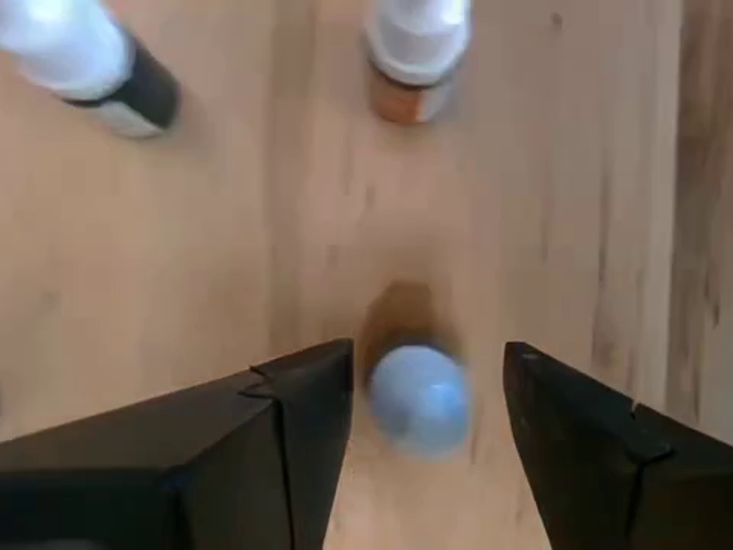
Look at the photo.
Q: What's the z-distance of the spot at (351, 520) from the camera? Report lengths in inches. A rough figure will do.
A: Maybe 4 inches.
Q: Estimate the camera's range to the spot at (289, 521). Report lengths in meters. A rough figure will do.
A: Approximately 0.06 meters.
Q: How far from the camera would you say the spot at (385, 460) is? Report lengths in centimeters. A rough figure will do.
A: Its depth is about 11 centimeters.
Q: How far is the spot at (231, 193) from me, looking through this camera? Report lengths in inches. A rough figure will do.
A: The camera is 4 inches from the spot at (231, 193).
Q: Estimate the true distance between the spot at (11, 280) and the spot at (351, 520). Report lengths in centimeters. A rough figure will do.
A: Approximately 9 centimeters.
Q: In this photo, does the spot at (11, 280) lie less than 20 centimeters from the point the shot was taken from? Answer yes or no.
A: yes
